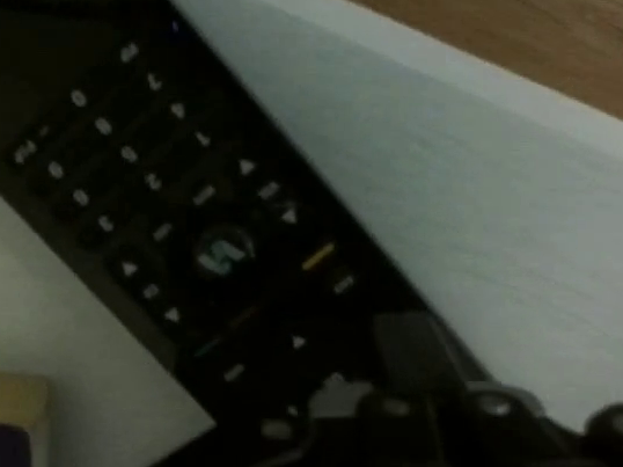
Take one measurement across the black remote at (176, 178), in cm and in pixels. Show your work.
True span ≈ 5.3 cm
Opposite edges: (77, 273), (257, 103)
Span in the image = √((257 - 77)² + (273 - 103)²) = 248 px
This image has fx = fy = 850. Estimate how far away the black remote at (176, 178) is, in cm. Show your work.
Distance from the camera = focal length · true span / span in the image = 850 · 5.3 / 248 = 18.2 cm
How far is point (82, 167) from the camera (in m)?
0.178
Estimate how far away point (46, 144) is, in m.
0.177
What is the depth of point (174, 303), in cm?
18.6
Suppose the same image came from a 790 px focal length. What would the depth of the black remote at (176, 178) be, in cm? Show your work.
Distance from the camera = focal length · true span / span in the image = 790 · 5.3 / 248 = 16.9 cm
